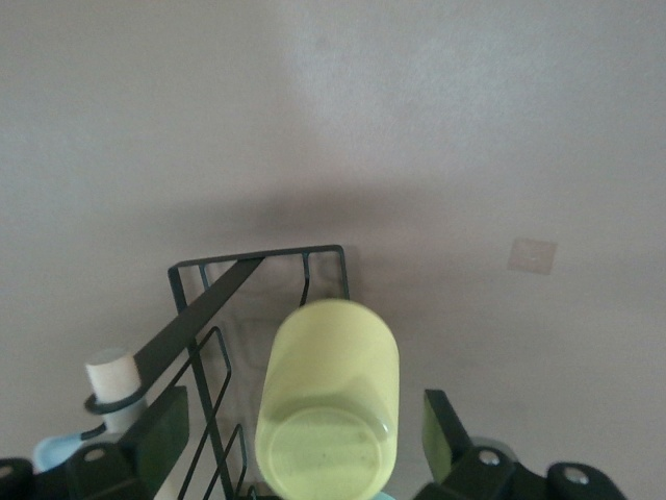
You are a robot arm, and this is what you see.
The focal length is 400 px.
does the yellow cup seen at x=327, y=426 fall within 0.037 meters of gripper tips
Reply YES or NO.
YES
